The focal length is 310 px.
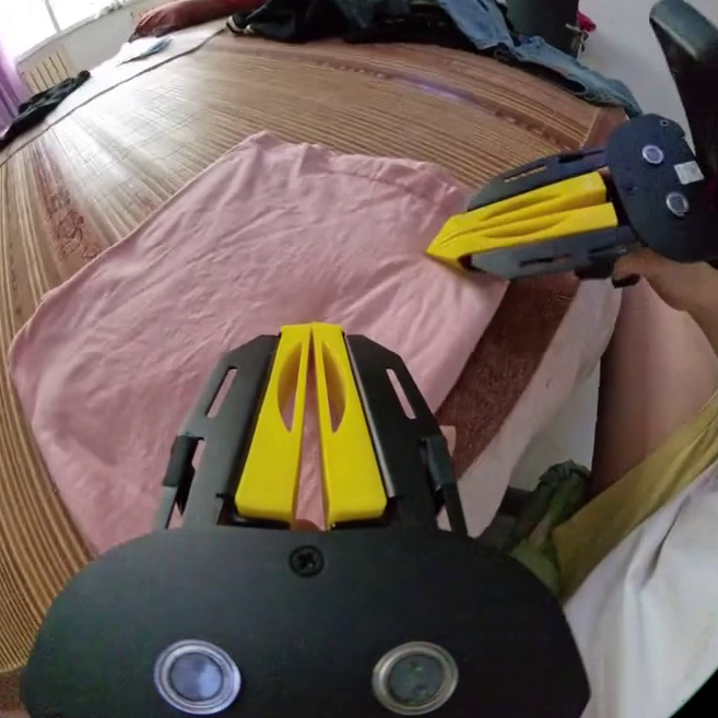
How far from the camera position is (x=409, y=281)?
28.3 centimetres

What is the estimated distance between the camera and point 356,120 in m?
0.431

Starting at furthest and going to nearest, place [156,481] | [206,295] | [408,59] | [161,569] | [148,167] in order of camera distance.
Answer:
[408,59] → [148,167] → [206,295] → [156,481] → [161,569]

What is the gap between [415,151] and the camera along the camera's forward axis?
1.298 feet

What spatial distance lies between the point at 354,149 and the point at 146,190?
0.332 m

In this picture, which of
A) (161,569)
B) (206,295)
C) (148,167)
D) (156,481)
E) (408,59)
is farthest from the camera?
(408,59)

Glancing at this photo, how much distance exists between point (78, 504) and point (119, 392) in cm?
11.3

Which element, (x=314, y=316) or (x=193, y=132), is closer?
(x=314, y=316)

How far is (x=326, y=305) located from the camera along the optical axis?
26.8cm

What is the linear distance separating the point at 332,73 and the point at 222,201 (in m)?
0.515

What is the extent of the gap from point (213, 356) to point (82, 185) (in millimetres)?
524

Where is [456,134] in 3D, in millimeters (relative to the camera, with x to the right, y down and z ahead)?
(174, -354, 414)

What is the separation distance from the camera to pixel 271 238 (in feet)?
0.963

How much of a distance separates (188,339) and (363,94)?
57.4 cm

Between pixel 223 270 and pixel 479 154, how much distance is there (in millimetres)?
407

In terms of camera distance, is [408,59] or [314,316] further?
[408,59]

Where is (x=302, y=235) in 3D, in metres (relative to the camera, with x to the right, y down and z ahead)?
(-0.056, -0.127, 0.297)

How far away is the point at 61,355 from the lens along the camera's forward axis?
0.221m

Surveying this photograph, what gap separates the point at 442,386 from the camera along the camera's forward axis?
0.247 meters

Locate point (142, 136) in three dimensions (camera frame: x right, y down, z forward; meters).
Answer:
(-0.431, -0.458, 0.424)

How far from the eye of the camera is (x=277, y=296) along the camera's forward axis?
0.879 ft

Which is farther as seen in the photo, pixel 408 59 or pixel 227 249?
pixel 408 59

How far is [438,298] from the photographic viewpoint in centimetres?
27.4
